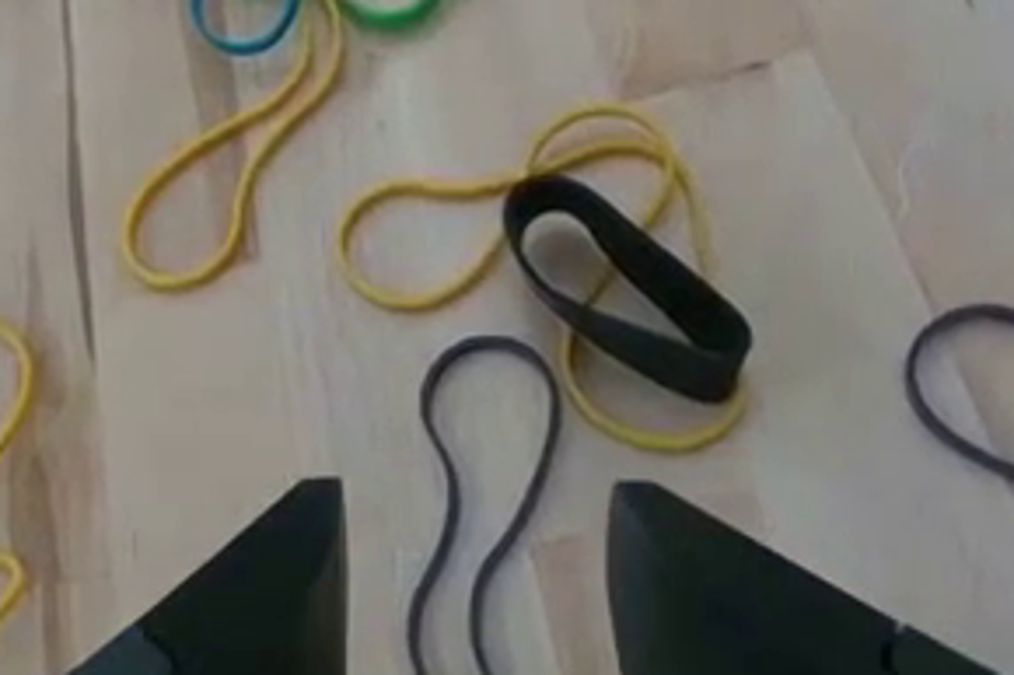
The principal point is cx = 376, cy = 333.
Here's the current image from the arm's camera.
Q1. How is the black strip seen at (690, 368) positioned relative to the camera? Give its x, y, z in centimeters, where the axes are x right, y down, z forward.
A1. [5.9, 0.7, 21.2]

